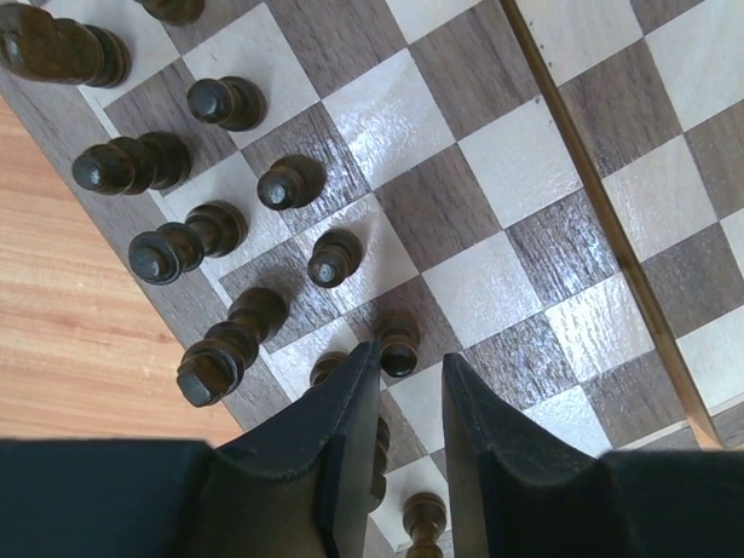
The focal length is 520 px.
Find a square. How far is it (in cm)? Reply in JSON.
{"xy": [517, 154], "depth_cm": 15.9}
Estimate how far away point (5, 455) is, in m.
0.034
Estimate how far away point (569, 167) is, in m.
0.160
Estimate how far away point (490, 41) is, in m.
0.150
